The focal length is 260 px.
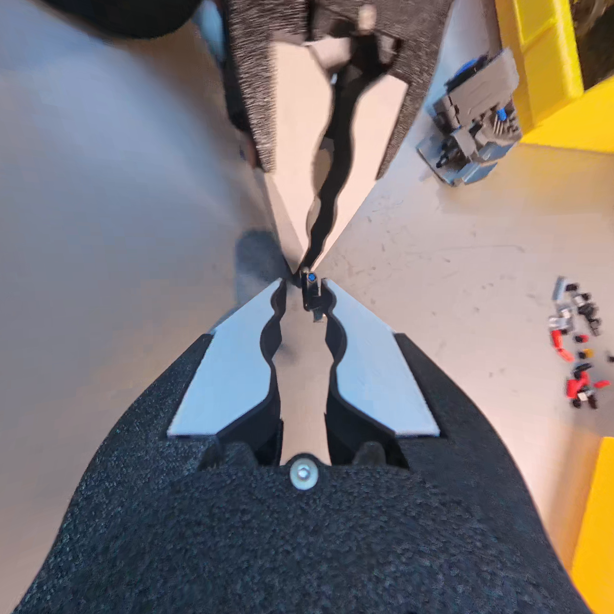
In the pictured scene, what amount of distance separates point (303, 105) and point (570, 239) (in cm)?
29.6

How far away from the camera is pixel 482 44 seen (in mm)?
234

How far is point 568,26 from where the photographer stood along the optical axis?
0.186 meters

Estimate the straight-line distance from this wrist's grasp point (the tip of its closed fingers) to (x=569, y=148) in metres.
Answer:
0.319

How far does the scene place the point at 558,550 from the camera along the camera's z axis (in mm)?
219

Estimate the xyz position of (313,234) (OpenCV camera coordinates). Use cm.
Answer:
(0.4, -4.3, 15.4)

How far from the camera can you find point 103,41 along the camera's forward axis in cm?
14.8

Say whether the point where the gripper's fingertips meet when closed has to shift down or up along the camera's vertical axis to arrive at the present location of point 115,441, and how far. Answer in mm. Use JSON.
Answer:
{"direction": "down", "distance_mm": 46}

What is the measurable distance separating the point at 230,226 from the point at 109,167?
7.1 cm

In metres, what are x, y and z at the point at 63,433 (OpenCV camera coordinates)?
(-0.122, 0.064, 0.129)

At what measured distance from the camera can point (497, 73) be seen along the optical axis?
17.2 centimetres

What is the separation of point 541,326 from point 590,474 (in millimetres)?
144

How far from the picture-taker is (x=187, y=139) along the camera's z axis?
0.515ft

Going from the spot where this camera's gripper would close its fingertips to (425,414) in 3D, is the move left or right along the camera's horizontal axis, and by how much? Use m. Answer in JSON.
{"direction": "right", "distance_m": 0.031}

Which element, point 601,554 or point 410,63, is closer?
point 410,63

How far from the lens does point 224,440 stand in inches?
2.46

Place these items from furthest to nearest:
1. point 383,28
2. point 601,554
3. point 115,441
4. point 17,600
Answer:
point 601,554
point 17,600
point 383,28
point 115,441

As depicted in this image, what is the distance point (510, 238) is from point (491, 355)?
10.5 cm

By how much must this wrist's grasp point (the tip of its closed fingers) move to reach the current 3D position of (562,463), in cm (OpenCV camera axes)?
(22.5, 15.2, 7.5)

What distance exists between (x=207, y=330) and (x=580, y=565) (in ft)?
1.169

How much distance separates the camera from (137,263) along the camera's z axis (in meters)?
0.145

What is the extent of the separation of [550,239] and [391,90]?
0.766 ft

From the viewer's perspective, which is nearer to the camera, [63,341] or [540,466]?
[63,341]

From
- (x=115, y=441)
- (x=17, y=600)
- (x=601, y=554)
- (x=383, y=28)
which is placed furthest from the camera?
(x=601, y=554)

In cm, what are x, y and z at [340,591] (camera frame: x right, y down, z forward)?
(0.5, 4.2, 3.8)

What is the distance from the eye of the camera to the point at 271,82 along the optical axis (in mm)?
93

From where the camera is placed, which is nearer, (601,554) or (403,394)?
(403,394)
